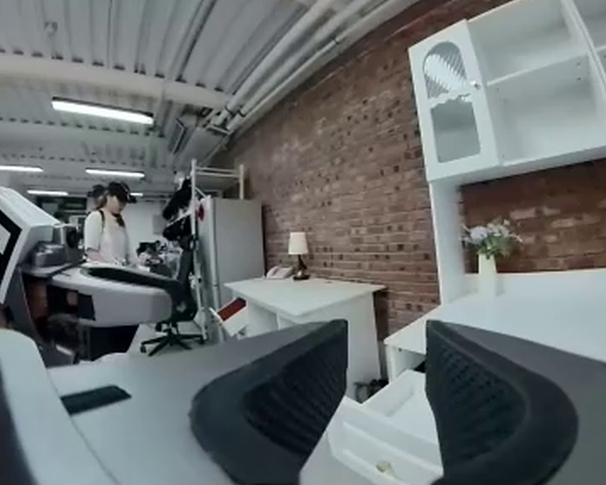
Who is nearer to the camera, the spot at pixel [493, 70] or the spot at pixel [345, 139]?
spot at pixel [493, 70]
